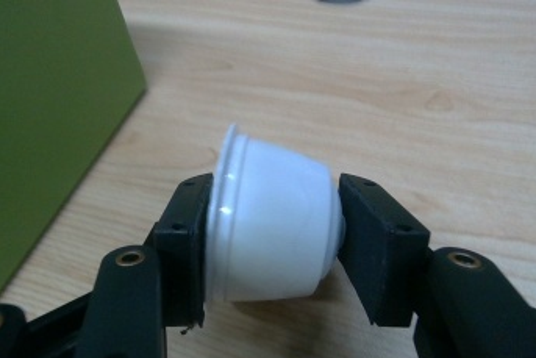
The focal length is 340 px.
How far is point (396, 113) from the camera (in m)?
0.155
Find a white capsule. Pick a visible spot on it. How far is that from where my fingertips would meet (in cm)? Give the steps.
Where the fingertips would meet: pixel (268, 207), depth ≈ 11.2 cm
White capsule: pixel (268, 227), depth ≈ 7.8 cm
Ahead = object depth - fingertip depth = 7.8 - 11.2 = -3.4 cm
Right of the fingertips ≈ -0.3 cm
Down from the fingertips ≈ 0.3 cm
Distance = sqrt(ahead^2 + right^2 + down^2) = sqrt((-3.4)^2 + (-0.3)^2 + 0.3^2) = 3.4 cm
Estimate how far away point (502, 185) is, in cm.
12.8
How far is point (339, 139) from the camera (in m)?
0.148
